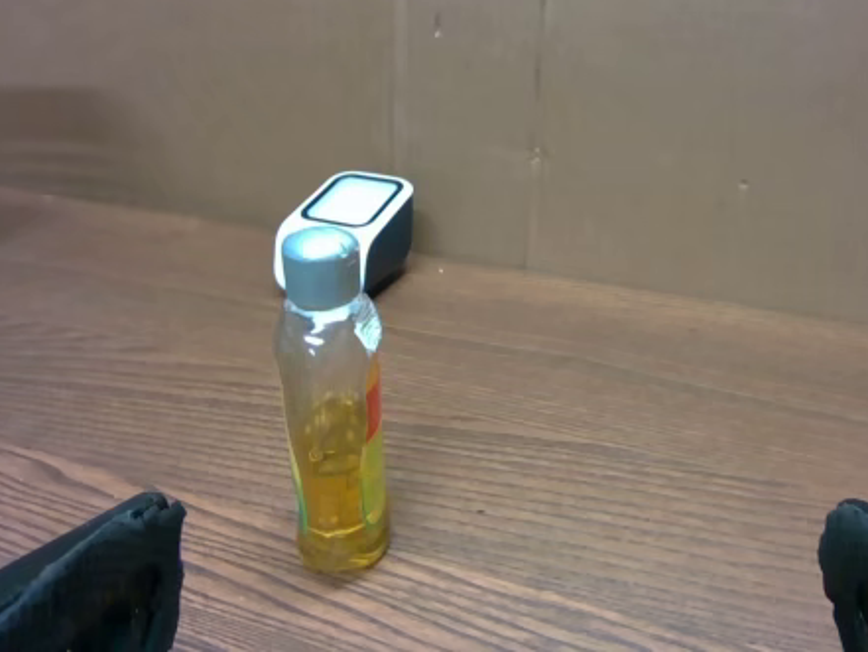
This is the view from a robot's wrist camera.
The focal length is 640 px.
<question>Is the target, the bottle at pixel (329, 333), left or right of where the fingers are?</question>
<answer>Left.</answer>
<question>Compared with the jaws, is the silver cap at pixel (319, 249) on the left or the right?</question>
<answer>Left.</answer>
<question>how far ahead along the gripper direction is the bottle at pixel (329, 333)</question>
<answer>160 mm.</answer>
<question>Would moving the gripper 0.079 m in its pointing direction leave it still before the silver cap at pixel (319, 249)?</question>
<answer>Yes.</answer>
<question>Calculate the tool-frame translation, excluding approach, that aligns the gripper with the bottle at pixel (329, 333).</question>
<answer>Left: 79 mm and down: 53 mm.</answer>
